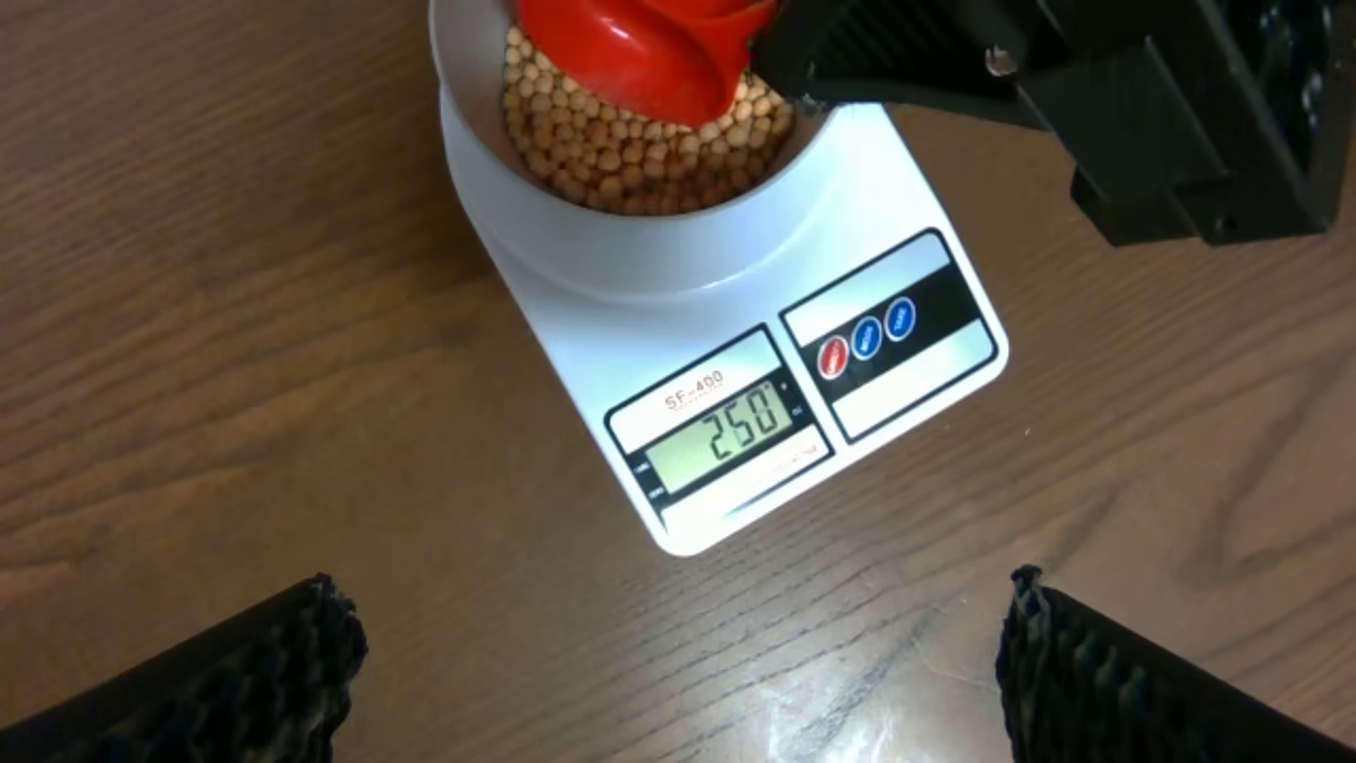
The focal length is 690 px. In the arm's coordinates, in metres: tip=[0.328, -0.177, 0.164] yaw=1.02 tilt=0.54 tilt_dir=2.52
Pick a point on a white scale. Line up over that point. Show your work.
White scale: at (721, 338)
Where the gripper would land: (660, 513)
Gap right in the image ≈ 0.021 m
Gap up in the image ≈ 0.063 m
Image right, in the arm's axes = (cos(yaw), sin(yaw)) = (cos(1.02), sin(1.02)) = (0.523, 0.852)
Image up, in the arm's axes = (-sin(yaw), cos(yaw)) = (-0.852, 0.523)
Move = gap right * image right + gap up * image up = 0.021 * (0.523, 0.852) + 0.063 * (-0.852, 0.523) = (-0.043, 0.051) m
New position = tip + move = (0.328, -0.177) + (-0.043, 0.051) = (0.285, -0.126) m
Length of the move = sqrt((-0.043)^2 + 0.051^2) = 0.067 m
Lined up already (within 0.02 m)? 0.067 >= 0.02, so no
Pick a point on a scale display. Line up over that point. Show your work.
Scale display: at (738, 433)
Where the gripper would land: (660, 513)
Gap right in the image ≈ 0.027 m
Gap up in the image ≈ 0.030 m
Image right, in the arm's axes = (cos(yaw), sin(yaw)) = (cos(1.02), sin(1.02)) = (0.523, 0.852)
Image up, in the arm's axes = (-sin(yaw), cos(yaw)) = (-0.852, 0.523)
Move = gap right * image right + gap up * image up = 0.027 * (0.523, 0.852) + 0.030 * (-0.852, 0.523) = (-0.011, 0.039) m
New position = tip + move = (0.328, -0.177) + (-0.011, 0.039) = (0.317, -0.138) m
Length of the move = sqrt((-0.011)^2 + 0.039^2) = 0.041 m
Lined up already (within 0.02 m)? 0.041 >= 0.02, so no
